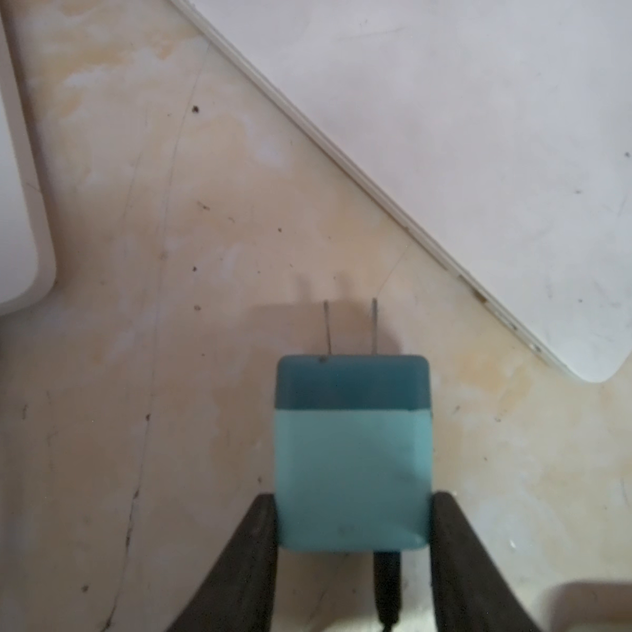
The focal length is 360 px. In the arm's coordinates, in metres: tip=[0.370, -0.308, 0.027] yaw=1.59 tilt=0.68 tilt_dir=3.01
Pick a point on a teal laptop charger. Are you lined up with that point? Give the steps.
Teal laptop charger: at (353, 455)
Going straight down, the gripper lands at: (349, 513)
Gap right in the image: about -0.001 m
Gap up in the image: about 0.016 m
Image right, in the arm's axes = (cos(yaw), sin(yaw)) = (cos(1.59), sin(1.59)) = (-0.019, 1.000)
Image up, in the arm's axes = (-sin(yaw), cos(yaw)) = (-1.000, -0.019)
Move = gap right * image right + gap up * image up = -0.001 * (-0.019, 1.000) + 0.016 * (-1.000, -0.019) = (-0.016, -0.001) m
Goal = tip + move = (0.370, -0.308) + (-0.016, -0.001) = (0.354, -0.309) m
Length of the move = sqrt((-0.016)^2 + (-0.001)^2) = 0.016 m
Lined up (within 0.02 m)? 0.016 < 0.02, so yes
